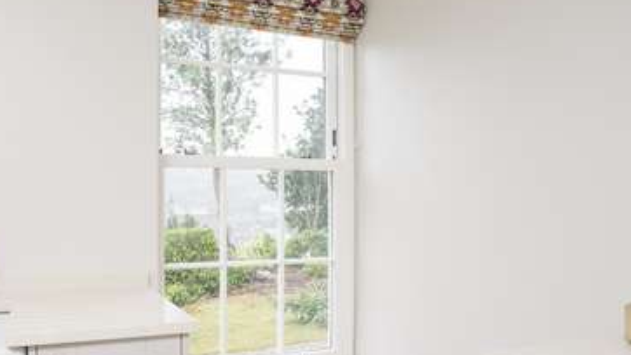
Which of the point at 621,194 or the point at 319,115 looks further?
the point at 319,115

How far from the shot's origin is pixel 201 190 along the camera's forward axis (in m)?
2.20

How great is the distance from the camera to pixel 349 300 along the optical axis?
2504 millimetres

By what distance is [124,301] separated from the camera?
1.61m

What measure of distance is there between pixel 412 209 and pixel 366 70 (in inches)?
27.5

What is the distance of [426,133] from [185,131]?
0.95 metres

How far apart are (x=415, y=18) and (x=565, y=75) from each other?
0.73 meters

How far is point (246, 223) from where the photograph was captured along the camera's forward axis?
229 centimetres

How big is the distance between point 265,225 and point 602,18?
4.53 feet

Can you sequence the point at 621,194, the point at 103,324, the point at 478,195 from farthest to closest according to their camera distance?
the point at 478,195
the point at 621,194
the point at 103,324

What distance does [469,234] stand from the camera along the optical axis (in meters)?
1.95

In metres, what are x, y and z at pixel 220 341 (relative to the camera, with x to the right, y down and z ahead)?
(-0.41, 0.70, 2.20)

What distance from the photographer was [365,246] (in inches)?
97.2

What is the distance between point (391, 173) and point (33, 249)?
1444 mm

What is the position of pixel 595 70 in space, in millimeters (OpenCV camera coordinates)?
(730, -282, 1587)

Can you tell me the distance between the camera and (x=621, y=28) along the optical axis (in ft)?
5.02

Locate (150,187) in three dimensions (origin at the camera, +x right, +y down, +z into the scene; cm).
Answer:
(-62, 3, 191)

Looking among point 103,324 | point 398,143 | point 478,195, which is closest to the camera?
point 103,324

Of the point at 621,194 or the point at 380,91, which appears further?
the point at 380,91

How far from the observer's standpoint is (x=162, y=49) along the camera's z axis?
7.05 ft

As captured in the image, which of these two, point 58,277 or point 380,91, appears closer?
point 58,277

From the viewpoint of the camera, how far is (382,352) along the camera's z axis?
235 cm

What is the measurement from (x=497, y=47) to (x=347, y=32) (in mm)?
800
